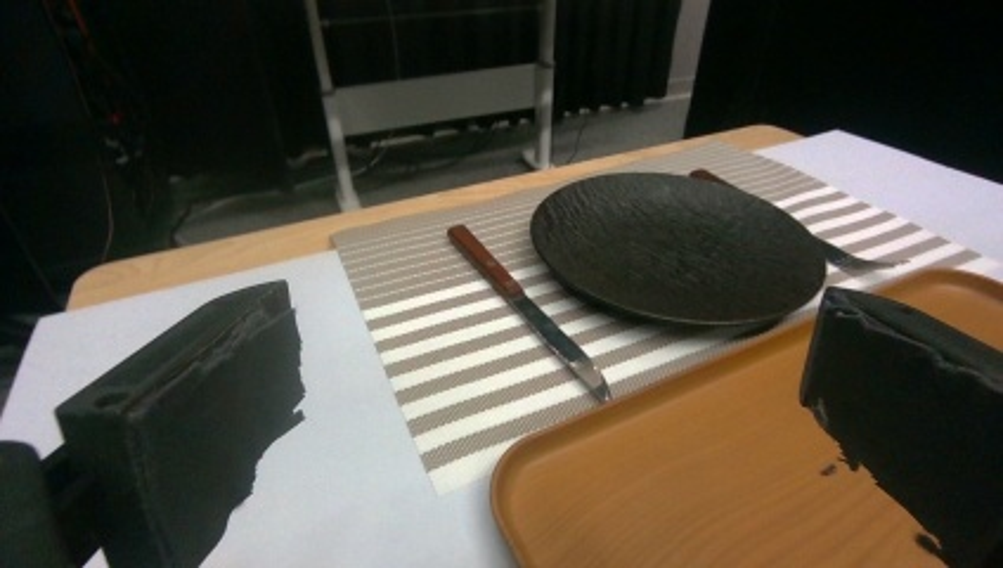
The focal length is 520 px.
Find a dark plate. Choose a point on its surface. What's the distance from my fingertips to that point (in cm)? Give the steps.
Where the fingertips would meet: at (545, 318), depth ≈ 11.4 cm
Dark plate: at (670, 247), depth ≈ 39.3 cm
Ahead = object depth − fingertip depth = 39.3 − 11.4 = 27.9 cm
Right of the fingertips ≈ 12.0 cm
Down from the fingertips ≈ -3.6 cm
Total distance = √(ahead² + right² + down²) = √(27.9² + 12.0² + (-3.6)²) = 30.6 cm
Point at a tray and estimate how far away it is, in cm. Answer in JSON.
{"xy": [694, 476], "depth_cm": 24.0}
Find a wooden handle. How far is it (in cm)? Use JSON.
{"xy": [469, 244], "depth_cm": 39.4}
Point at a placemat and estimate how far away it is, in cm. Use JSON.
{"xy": [486, 389], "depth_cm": 28.9}
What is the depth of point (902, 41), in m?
0.951
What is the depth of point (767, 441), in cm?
25.6
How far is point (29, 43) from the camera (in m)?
1.051
